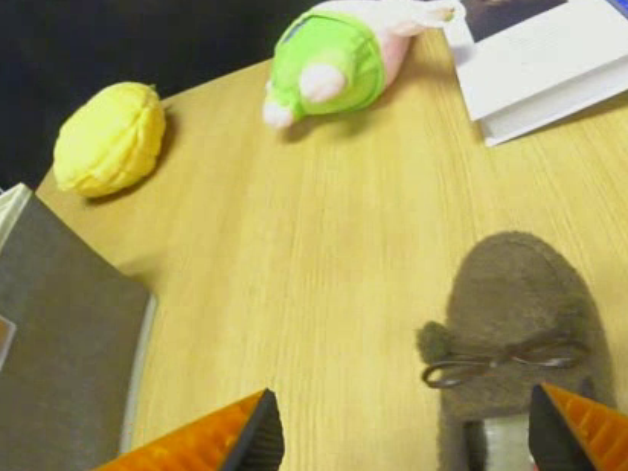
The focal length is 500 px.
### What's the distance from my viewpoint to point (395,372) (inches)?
Roughly 11.8 inches

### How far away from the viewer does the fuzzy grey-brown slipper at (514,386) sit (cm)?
Roughly 19.2 centimetres

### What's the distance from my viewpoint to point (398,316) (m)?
Roughly 0.329 metres

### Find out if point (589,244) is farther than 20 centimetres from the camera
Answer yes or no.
Yes

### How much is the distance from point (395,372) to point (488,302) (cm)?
Roughly 9.6 centimetres

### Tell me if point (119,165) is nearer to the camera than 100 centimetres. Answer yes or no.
Yes

